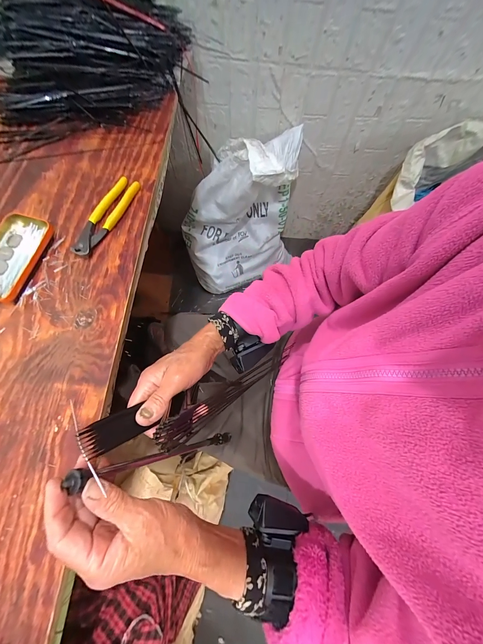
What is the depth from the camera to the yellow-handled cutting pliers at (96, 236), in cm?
40.0
